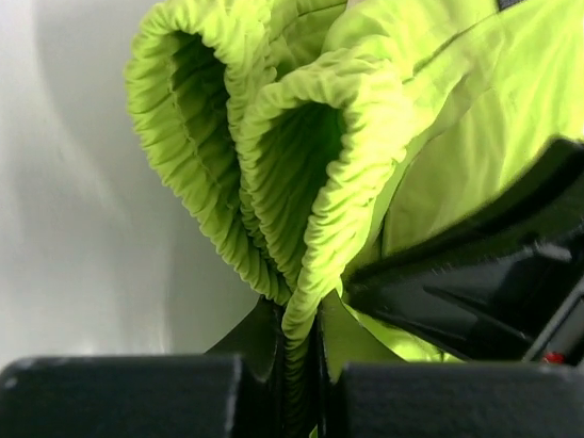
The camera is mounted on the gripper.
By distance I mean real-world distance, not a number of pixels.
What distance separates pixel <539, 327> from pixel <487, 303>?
Close to 2.1 centimeters.
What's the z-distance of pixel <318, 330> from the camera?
Maybe 9.4 centimeters.
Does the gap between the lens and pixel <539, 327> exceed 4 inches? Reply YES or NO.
YES
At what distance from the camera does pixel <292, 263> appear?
I'd estimate 12.0 centimeters.
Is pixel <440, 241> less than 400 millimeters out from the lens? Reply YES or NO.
YES
